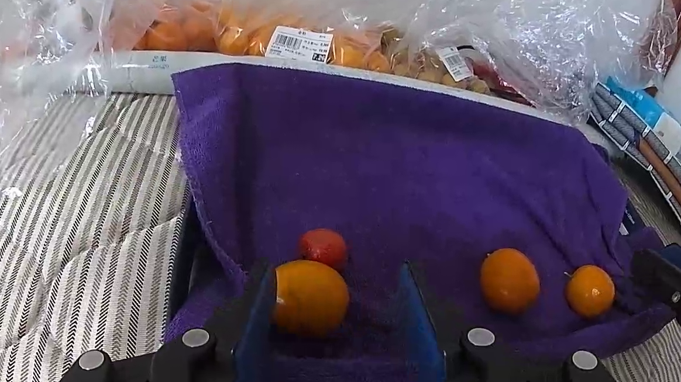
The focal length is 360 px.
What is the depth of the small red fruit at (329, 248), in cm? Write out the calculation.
True size ≈ 2.3 cm
Edge pixels: (300, 238), (347, 254)
Size in pixels = sqrt((347 - 300)^2 + (254 - 238)^2) = 50 px
Distance = focal length * true size / size in pixels = 360 * 2.3 / 50 = 16.6 cm
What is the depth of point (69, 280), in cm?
13.7
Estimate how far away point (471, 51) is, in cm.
33.7
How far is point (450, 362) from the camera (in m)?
0.071
